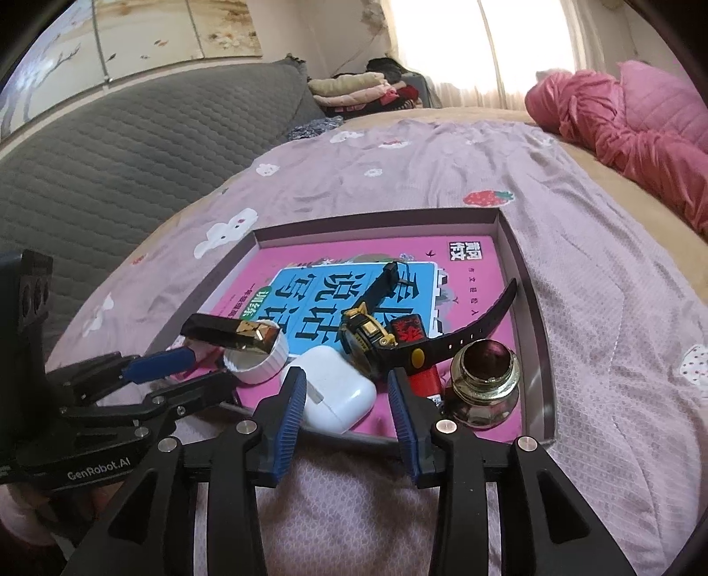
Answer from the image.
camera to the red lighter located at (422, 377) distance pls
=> It's about 147 millimeters away.
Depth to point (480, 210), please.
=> That's 241 millimeters.
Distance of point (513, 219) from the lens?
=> The camera is 269 millimeters from point (513, 219).
